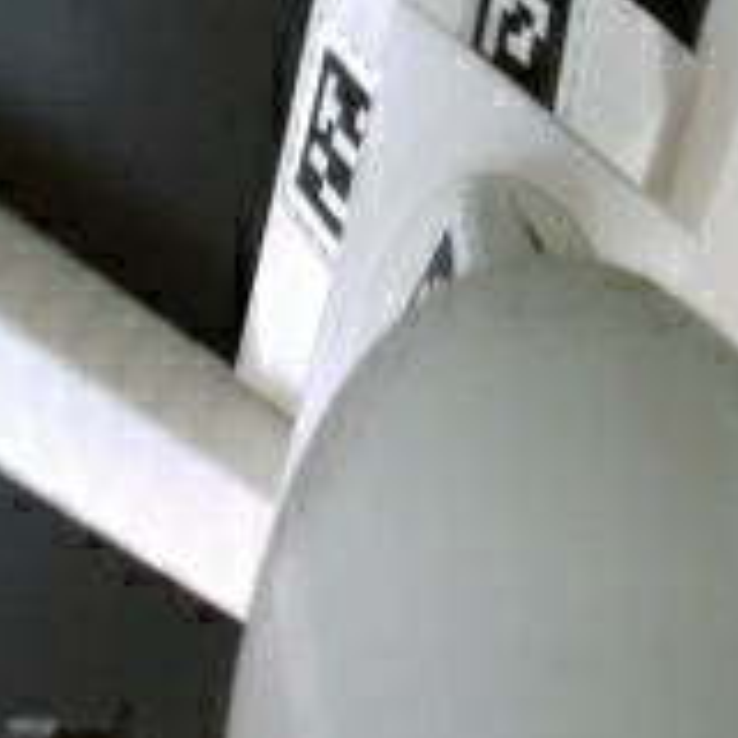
Which of the bulb at pixel 597,624 and pixel 237,375 is at the greater distance from the camera?
A) the bulb at pixel 597,624 B) pixel 237,375
B
Estimate the distance between the camera and pixel 223,334.
A) 38 cm B) 19 cm C) 5 cm D) 10 cm
B
In this image, is pixel 546,712 over 10 cm away from the camera?
A) Yes B) No
B
Looking at this photo, is pixel 214,482 or pixel 684,431 farther from where the picture was taken?
A) pixel 684,431 B) pixel 214,482
B
Tell me the distance from the viewpoint to pixel 454,205.
A) 23 cm B) 11 cm
B
